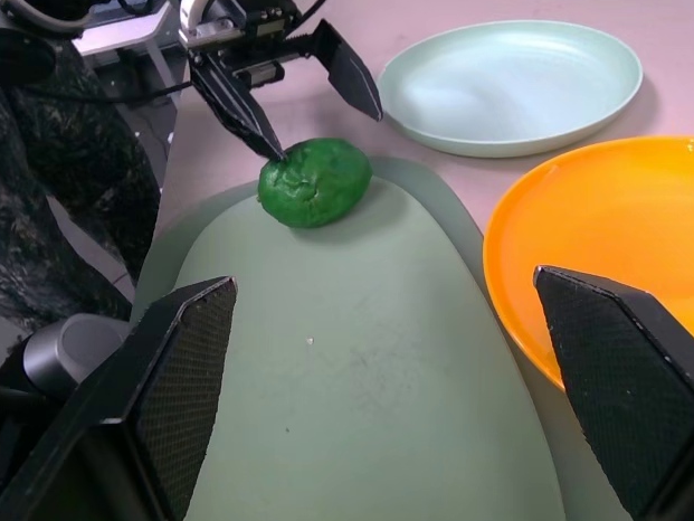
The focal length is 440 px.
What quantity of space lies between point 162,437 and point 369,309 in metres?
0.180

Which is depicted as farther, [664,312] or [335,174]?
[335,174]

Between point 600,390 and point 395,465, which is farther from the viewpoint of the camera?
point 395,465

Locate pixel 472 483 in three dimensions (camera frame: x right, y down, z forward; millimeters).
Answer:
(50, 89, 173)

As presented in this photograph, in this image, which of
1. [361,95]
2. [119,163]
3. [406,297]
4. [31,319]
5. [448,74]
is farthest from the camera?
[119,163]

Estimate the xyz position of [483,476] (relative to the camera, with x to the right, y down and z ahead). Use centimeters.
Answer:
(5.4, 8.6, 17.4)

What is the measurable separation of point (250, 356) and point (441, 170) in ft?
0.589

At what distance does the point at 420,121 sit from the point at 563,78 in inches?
4.87

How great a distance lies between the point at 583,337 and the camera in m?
0.083

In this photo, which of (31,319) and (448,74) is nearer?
(448,74)

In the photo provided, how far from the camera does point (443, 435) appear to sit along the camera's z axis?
187mm

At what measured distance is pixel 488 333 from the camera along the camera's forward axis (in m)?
0.215

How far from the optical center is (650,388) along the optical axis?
0.065 metres

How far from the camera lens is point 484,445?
181 millimetres

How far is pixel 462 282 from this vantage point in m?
0.238

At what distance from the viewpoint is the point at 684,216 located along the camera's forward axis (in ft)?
0.785

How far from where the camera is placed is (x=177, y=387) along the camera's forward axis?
0.223 ft

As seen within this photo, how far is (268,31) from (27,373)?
0.292 meters

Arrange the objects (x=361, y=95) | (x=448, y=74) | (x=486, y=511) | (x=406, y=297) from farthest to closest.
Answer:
1. (x=448, y=74)
2. (x=361, y=95)
3. (x=406, y=297)
4. (x=486, y=511)

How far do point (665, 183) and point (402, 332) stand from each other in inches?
7.05

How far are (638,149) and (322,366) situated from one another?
0.224m

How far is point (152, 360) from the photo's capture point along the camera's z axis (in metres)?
0.063

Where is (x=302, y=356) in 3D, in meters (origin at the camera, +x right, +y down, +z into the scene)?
(-0.023, 0.049, 0.227)
